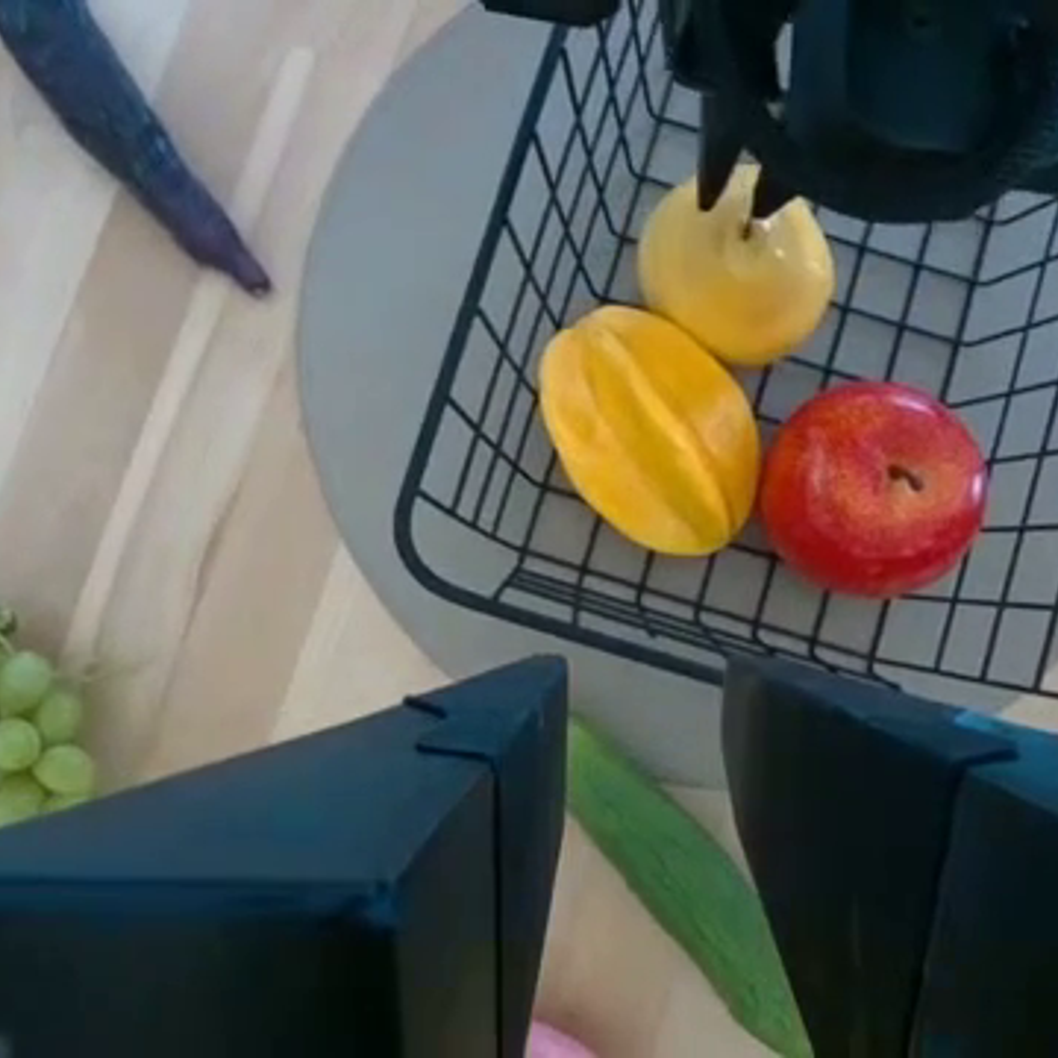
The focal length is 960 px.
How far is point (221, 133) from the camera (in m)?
0.415
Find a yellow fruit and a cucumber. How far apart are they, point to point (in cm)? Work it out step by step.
Yellow fruit: at (650, 421), depth ≈ 34.4 cm
Cucumber: at (683, 877), depth ≈ 36.1 cm
Gap in the image plane ≈ 17.1 cm
Depth gap = 36.1 - 34.4 = 1.7 cm
Total distance = sqrt(gap in the image plane^2 + depth gap^2) = sqrt(17.1^2 + 1.7^2) = 17.2 cm
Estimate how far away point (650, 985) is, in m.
0.388
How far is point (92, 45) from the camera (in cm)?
38.6
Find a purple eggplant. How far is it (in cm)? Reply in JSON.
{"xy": [63, 54], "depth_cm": 38.2}
